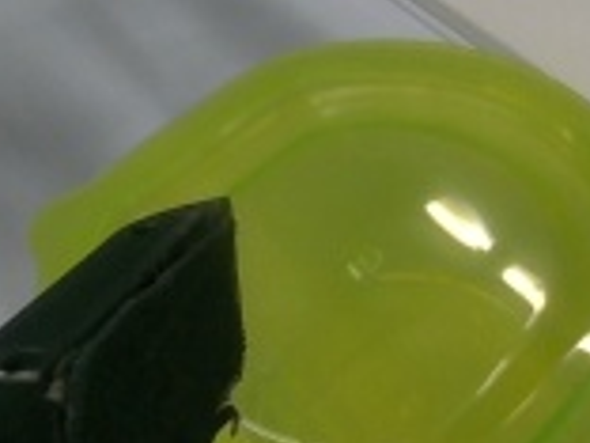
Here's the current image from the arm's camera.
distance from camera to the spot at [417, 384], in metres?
The camera is 0.127 metres from the spot at [417, 384].
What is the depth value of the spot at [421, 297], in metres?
The camera is 0.137 metres from the spot at [421, 297].
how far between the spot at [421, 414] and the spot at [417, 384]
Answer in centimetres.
0.5 centimetres or so.
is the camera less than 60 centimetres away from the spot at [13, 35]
Yes
